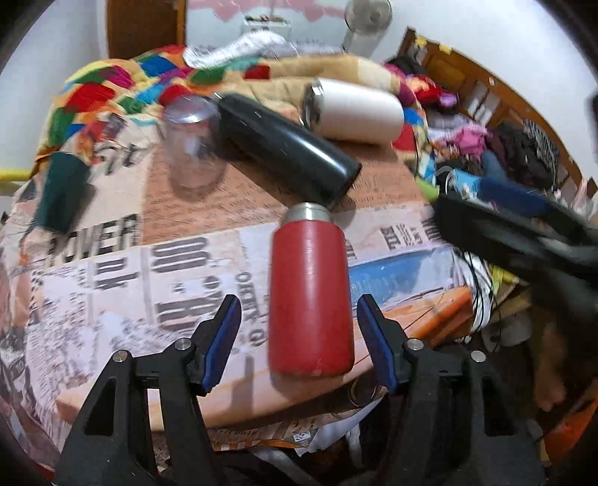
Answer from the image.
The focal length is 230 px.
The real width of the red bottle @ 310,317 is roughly 5.3 cm.
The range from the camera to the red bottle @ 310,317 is 13.0 cm.
